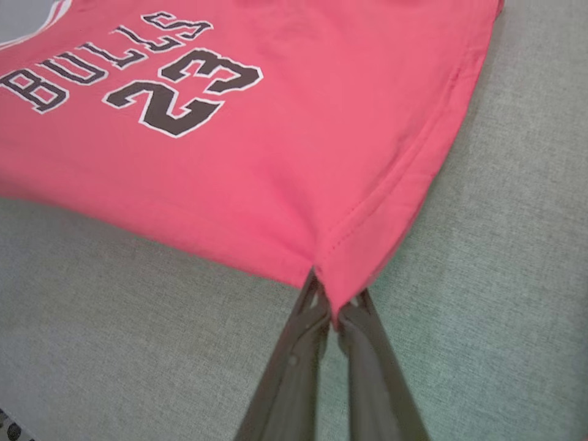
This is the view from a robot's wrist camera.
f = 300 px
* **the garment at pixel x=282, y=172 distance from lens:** 0.174 m.
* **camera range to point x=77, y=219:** 0.241 m.
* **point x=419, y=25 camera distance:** 0.213 m.
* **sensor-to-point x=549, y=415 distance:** 0.119 m.
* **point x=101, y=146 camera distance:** 0.202 m.
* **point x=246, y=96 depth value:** 0.212 m.
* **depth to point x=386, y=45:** 0.210 m.
